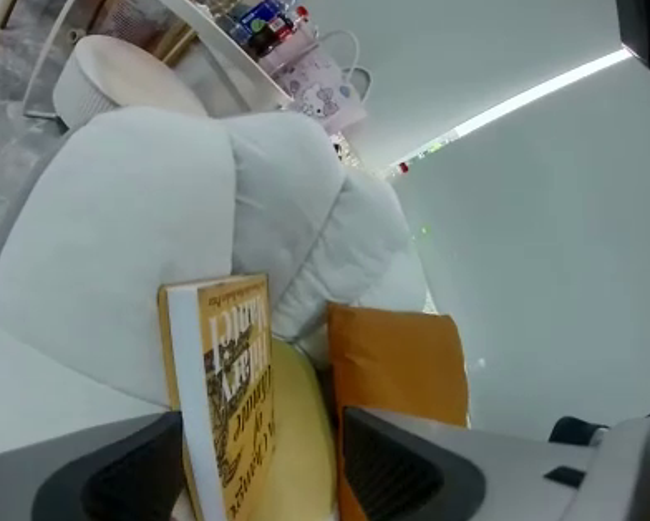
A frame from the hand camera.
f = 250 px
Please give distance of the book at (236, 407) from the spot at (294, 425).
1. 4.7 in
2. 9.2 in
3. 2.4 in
2

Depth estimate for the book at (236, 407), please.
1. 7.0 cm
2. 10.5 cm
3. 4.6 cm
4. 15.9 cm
4

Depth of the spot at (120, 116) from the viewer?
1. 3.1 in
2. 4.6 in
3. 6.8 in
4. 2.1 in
2

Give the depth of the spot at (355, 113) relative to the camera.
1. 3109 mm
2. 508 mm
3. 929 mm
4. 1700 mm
3

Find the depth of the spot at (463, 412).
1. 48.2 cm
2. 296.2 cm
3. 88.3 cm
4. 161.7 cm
1

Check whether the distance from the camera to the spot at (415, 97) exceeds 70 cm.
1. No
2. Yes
2

